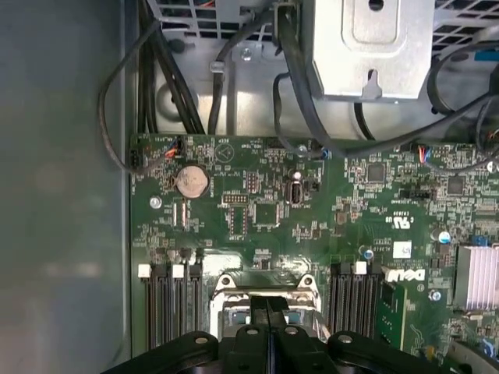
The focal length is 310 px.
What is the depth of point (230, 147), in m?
0.204
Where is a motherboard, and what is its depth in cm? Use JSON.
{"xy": [392, 237], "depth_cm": 21.6}
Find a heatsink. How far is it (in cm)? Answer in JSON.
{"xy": [477, 280], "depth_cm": 20.9}
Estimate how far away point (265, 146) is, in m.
0.205
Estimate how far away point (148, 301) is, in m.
0.205
